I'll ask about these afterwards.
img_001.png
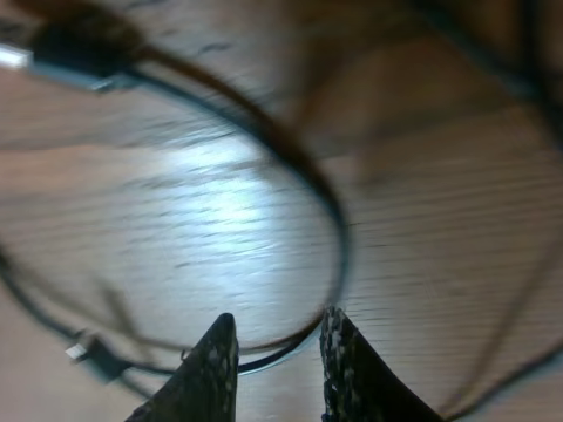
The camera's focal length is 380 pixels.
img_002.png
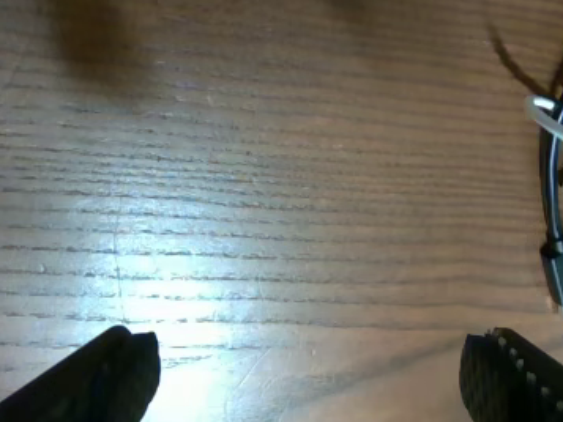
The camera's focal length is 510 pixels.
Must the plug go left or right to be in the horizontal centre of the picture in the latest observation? left
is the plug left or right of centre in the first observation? left
